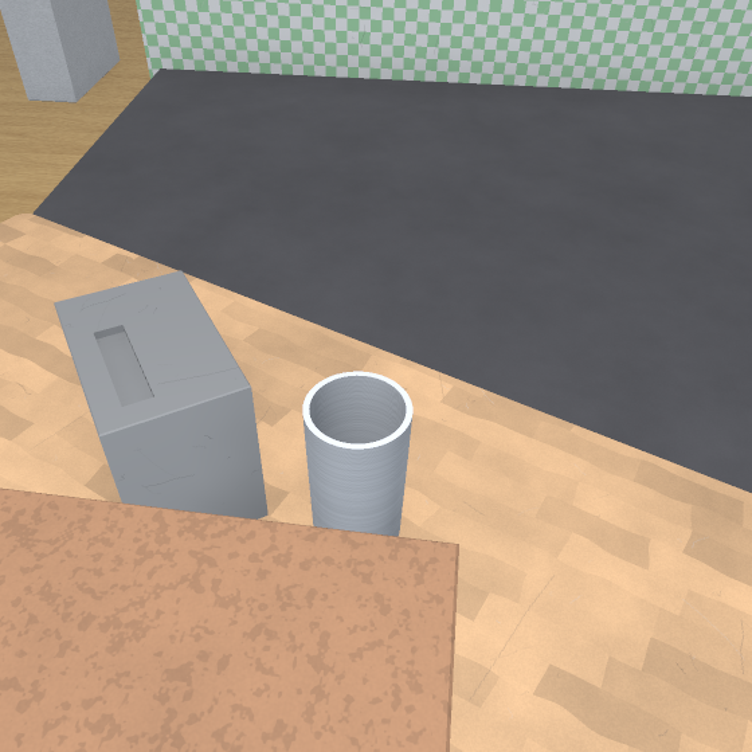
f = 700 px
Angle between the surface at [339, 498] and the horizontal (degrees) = 89
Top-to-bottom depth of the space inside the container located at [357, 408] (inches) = 2.5
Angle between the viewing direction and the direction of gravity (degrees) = 48
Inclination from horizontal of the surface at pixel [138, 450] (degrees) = 90
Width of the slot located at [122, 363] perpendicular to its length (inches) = 0.4
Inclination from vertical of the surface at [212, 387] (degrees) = 90
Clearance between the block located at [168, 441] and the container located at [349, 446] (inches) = 0.7
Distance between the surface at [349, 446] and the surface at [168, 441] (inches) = 2.5
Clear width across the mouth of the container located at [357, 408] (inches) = 1.3
